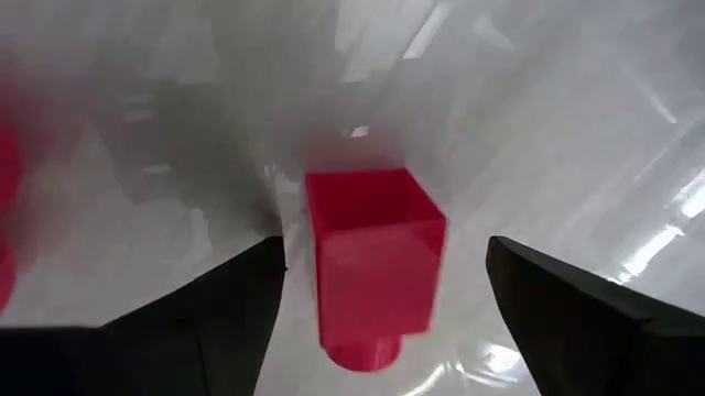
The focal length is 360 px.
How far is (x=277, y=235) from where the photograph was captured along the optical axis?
0.368 feet

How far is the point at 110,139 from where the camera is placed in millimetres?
90

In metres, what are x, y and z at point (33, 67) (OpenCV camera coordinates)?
(-0.072, -0.030, 0.080)

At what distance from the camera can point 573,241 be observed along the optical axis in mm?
142

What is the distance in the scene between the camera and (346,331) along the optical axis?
0.095 m

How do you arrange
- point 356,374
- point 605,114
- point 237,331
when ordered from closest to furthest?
point 237,331, point 605,114, point 356,374

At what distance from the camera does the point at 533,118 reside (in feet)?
0.369

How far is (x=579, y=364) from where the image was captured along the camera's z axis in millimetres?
71

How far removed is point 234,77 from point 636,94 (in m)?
0.126

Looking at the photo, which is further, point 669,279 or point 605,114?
point 669,279

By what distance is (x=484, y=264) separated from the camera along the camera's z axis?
13.7 centimetres

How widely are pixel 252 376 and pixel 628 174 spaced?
5.68 inches

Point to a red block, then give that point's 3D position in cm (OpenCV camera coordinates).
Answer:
(369,259), at (0.4, 1.5, 8.7)

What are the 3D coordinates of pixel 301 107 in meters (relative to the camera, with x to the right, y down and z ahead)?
(-0.014, -0.025, 0.096)

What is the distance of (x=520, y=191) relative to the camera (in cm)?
12.5

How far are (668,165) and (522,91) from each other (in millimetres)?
76

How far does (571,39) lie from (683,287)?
0.150 metres

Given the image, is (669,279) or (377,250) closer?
(377,250)
